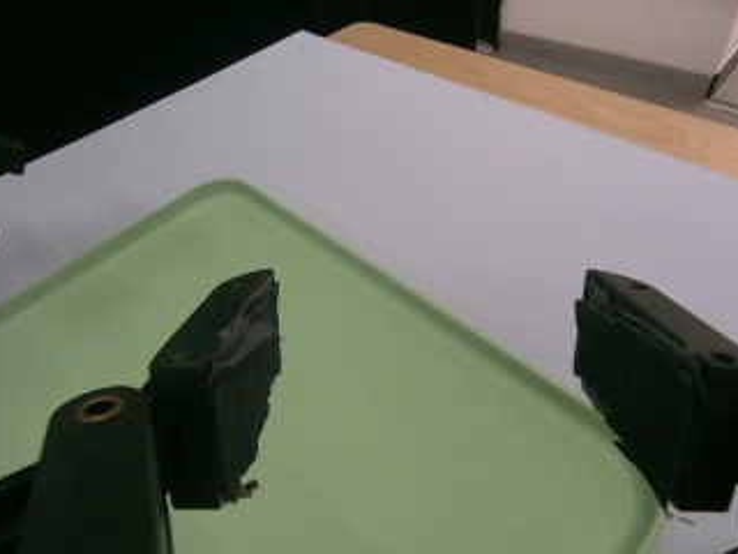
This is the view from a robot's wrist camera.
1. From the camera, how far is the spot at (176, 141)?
~49.1 centimetres
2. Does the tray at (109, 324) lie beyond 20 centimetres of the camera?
yep
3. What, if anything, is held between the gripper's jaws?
The gripper isn't holding anything between its jaws.
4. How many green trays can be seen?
There is one green tray.
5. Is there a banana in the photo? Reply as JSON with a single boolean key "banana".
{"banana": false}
